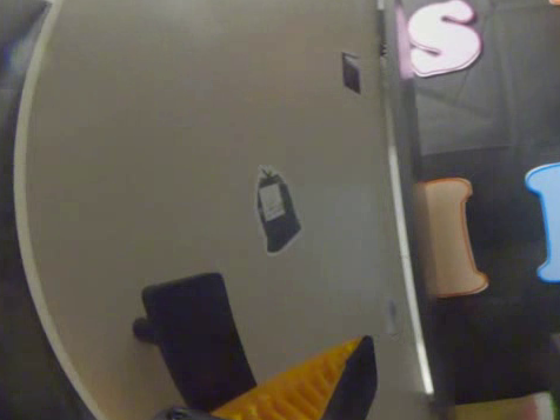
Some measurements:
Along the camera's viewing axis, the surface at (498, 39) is 69.0 centimetres out.
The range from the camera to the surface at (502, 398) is 75.6 centimetres.
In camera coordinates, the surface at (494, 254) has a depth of 73.7 centimetres.
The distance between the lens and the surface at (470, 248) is 76.1 centimetres.
